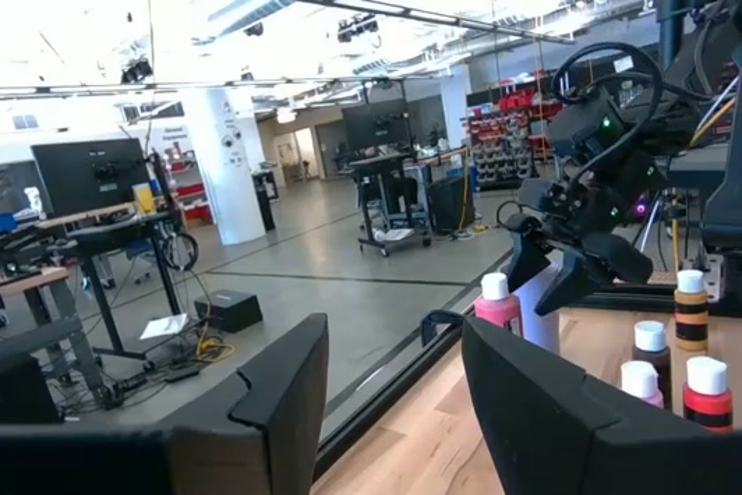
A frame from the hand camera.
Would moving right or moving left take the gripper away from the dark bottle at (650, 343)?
Left.
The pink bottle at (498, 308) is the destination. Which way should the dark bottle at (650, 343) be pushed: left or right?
Left.
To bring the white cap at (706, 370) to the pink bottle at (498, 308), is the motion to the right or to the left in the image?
Left.
